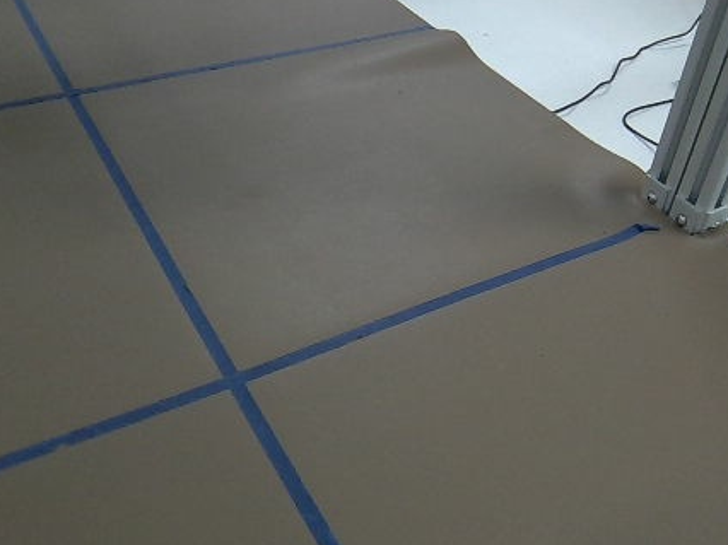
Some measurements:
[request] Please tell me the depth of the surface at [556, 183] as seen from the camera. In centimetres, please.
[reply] 67.1 cm.
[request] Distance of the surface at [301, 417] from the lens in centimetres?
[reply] 46.6 cm.
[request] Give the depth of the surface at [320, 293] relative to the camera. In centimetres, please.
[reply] 55.3 cm.
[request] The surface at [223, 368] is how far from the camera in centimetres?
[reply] 49.6 cm.
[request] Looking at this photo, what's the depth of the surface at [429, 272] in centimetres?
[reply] 57.3 cm.
